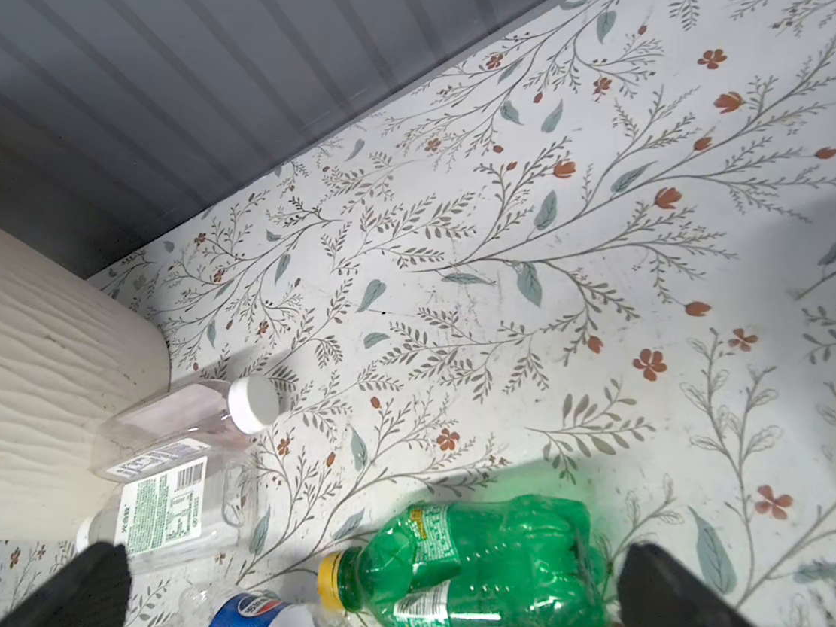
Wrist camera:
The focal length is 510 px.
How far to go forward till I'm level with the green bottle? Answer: 9.8 cm.
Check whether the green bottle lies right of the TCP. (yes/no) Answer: Yes.
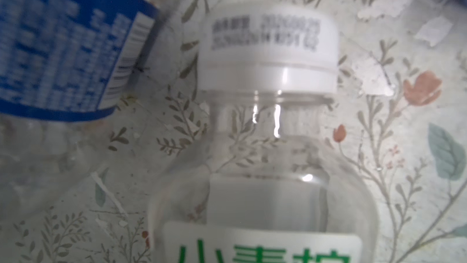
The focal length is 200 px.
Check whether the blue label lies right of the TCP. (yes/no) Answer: No.
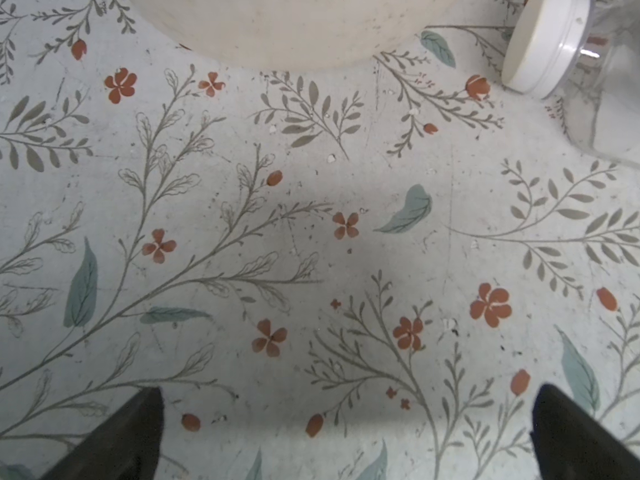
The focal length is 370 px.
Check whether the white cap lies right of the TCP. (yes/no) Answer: Yes.
